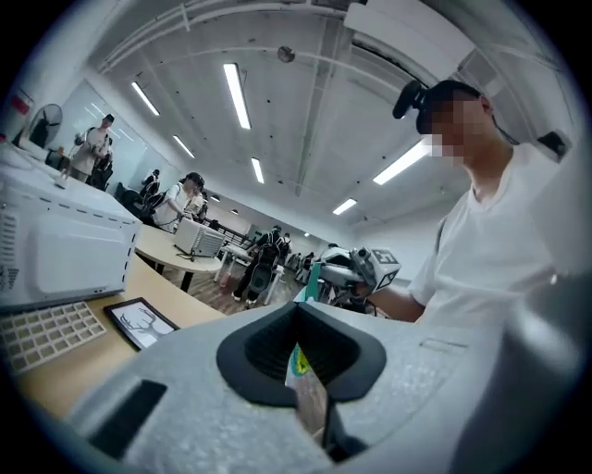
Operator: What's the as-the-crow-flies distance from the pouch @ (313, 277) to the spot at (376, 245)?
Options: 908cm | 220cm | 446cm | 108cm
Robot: 446cm
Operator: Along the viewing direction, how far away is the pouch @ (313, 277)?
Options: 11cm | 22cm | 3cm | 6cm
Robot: 22cm
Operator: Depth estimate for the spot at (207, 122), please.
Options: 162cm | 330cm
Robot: 330cm
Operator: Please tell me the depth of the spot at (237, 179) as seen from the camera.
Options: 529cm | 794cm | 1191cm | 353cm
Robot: 529cm
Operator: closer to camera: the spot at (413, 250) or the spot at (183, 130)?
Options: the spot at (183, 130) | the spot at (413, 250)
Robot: the spot at (413, 250)
